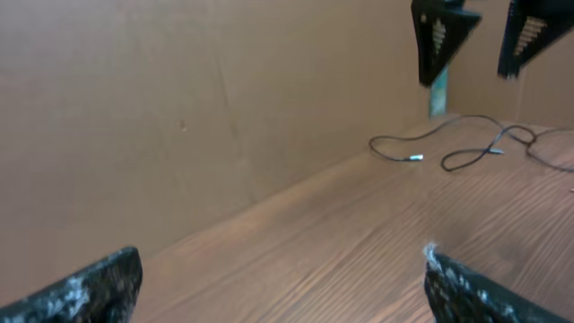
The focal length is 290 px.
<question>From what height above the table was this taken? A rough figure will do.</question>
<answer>about 0.36 m</answer>
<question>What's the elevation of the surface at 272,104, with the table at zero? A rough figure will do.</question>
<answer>about 0.21 m</answer>
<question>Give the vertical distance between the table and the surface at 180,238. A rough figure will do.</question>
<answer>about 0.00 m</answer>
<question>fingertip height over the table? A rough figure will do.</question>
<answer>about 0.29 m</answer>
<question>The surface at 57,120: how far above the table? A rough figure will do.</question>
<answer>about 0.29 m</answer>
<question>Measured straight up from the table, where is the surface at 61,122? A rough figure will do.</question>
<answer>about 0.29 m</answer>
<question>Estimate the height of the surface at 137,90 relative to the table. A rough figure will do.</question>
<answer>about 0.30 m</answer>
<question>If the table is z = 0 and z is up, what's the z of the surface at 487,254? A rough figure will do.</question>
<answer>about 0.00 m</answer>
